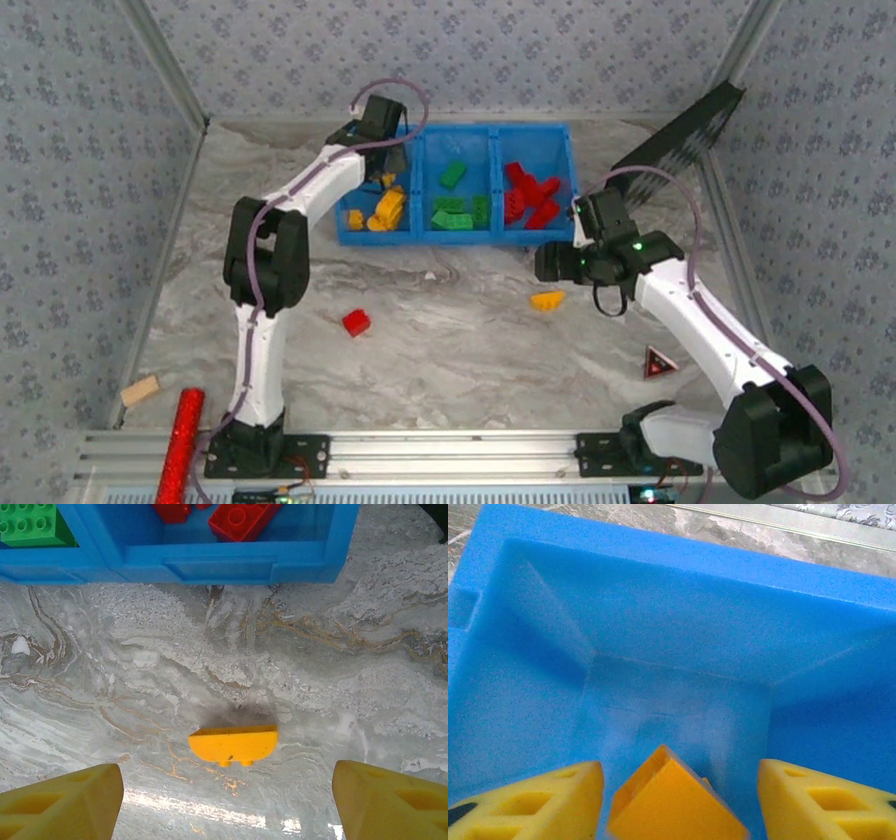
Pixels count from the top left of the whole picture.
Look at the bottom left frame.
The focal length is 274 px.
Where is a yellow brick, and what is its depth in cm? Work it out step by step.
Location: (233, 744)
Edge pixels: (191, 749), (276, 744)
Size in the image = sqrt((276 - 191)^2 + (749 - 744)^2) = 85 px
Real size: about 6.0 cm
Distance from the camera = focal length * real size / size in the image = 274 * 6.0 / 85 = 19.3 cm
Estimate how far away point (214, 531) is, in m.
0.21
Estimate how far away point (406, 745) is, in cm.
19.6
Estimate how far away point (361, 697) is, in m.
0.20
